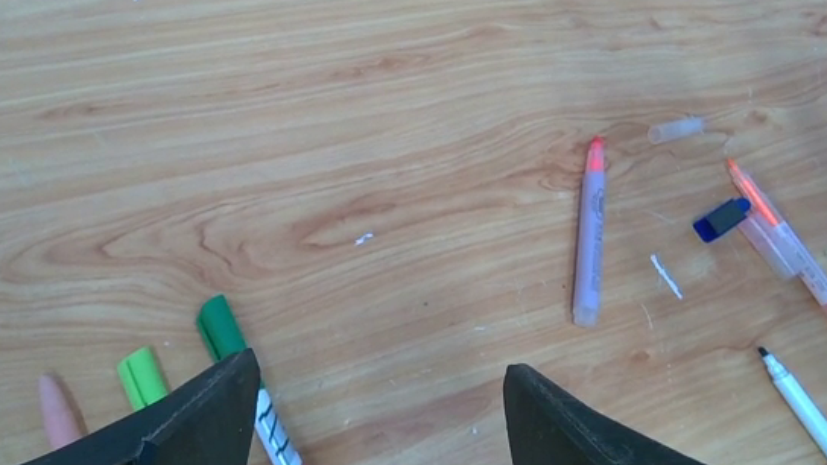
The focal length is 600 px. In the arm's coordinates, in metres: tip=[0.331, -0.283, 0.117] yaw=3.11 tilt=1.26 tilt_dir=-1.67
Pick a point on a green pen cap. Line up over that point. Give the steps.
Green pen cap: pixel (218, 327)
Where the gripper would land: (328, 434)
Offset right in the picture ≈ -0.047 m
Offset up in the picture ≈ 0.038 m
Picture right, in the arm's axes = (cos(yaw), sin(yaw)) = (cos(3.11), sin(3.11)) = (-1.000, 0.032)
Picture up, in the arm's axes = (-sin(yaw), cos(yaw)) = (-0.032, -1.000)
Move = offset right × picture right + offset up × picture up = -0.047 × (-1.000, 0.032) + 0.038 × (-0.032, -1.000) = (0.046, -0.040) m
Target = tip + move = (0.331, -0.283) + (0.046, -0.040) = (0.377, -0.323) m
Distance to move = √(0.046² + (-0.040)²) = 0.061 m
Lined up to begin with (within 0.02 m)? 0.061 ≥ 0.02, so no
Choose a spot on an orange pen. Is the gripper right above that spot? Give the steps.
Orange pen: pixel (783, 236)
Where the gripper would land: (328, 434)
Offset right in the picture ≈ 0.237 m
Offset up in the picture ≈ 0.115 m
Picture right, in the arm's axes = (cos(yaw), sin(yaw)) = (cos(3.11), sin(3.11)) = (-1.000, 0.032)
Picture up, in the arm's axes = (-sin(yaw), cos(yaw)) = (-0.032, -1.000)
Move = offset right × picture right + offset up × picture up = 0.237 × (-1.000, 0.032) + 0.115 × (-0.032, -1.000) = (-0.241, -0.107) m
Target = tip + move = (0.331, -0.283) + (-0.241, -0.107) = (0.090, -0.390) m
Distance to move = √((-0.241)² + (-0.107)²) = 0.264 m
Lined up (within 0.02 m)? 0.264 ≥ 0.02, so no
